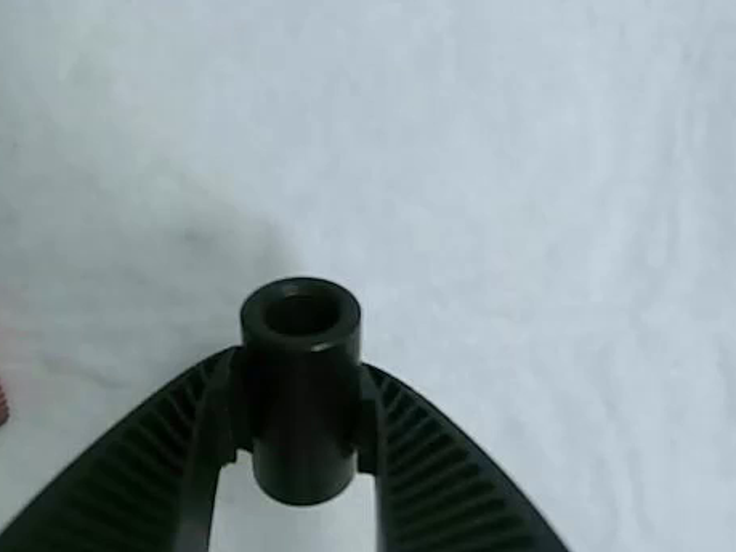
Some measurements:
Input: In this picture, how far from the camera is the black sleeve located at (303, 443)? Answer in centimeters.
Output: Approximately 12.2 cm.
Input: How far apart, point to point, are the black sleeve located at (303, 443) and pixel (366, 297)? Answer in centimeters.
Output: Approximately 3.7 cm.
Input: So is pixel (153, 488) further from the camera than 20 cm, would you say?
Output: No.
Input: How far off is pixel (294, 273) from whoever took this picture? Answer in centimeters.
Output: Approximately 14.7 cm.
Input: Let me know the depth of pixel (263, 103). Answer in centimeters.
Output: Approximately 14.6 cm.
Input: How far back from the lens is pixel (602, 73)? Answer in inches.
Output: Approximately 5.8 in.
